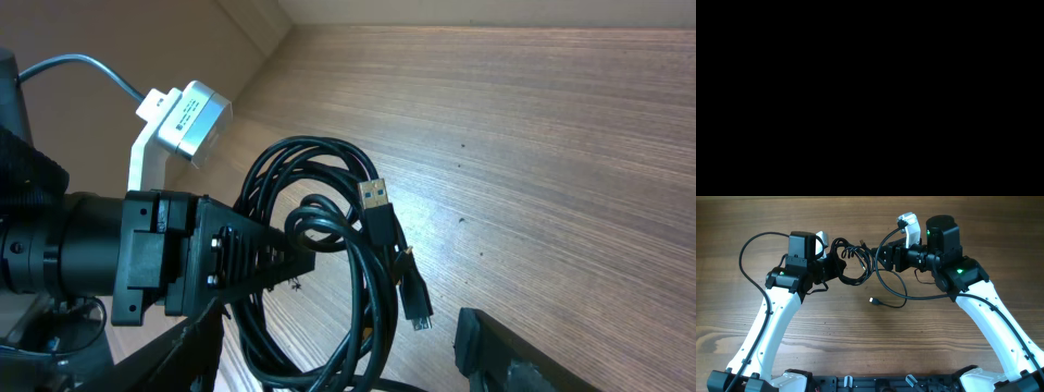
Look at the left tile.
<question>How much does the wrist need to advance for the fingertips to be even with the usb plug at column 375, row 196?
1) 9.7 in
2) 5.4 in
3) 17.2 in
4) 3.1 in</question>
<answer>4</answer>
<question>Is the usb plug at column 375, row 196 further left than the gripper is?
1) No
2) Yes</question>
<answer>1</answer>
